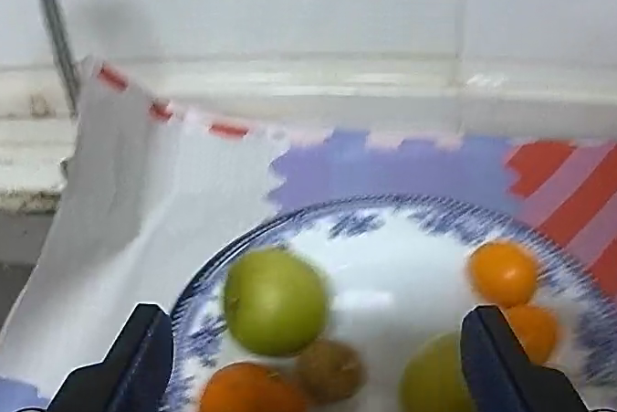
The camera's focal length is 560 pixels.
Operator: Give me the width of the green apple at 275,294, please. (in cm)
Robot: 4
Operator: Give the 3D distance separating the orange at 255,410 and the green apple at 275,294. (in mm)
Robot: 52
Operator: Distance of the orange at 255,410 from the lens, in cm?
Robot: 19
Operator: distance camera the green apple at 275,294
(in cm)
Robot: 23
